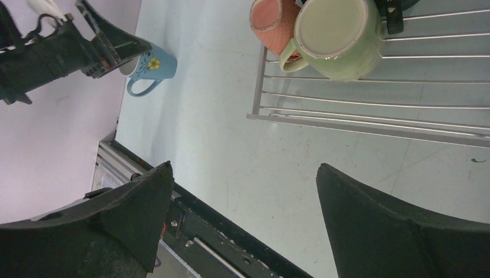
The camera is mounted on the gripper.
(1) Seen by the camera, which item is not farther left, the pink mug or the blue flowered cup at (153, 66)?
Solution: the pink mug
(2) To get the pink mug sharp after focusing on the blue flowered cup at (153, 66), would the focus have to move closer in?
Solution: yes
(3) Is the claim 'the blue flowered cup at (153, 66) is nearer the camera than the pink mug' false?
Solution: yes
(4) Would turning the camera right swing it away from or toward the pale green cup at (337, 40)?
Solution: toward
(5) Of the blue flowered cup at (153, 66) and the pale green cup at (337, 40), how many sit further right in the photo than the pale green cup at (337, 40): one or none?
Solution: none
